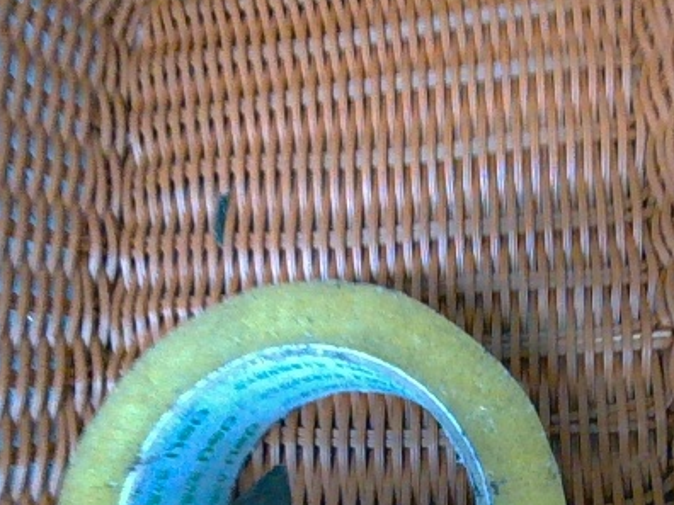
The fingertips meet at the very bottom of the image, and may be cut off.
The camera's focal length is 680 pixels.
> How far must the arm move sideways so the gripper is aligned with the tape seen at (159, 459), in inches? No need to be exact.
Looks like 3 in to the left.
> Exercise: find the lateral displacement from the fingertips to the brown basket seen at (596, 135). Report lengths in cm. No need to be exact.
I'd say 4 cm to the right.
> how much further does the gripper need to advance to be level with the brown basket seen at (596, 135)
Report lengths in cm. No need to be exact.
The brown basket seen at (596, 135) is 13 cm ahead.
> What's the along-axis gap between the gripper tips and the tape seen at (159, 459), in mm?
Approx. 39 mm.
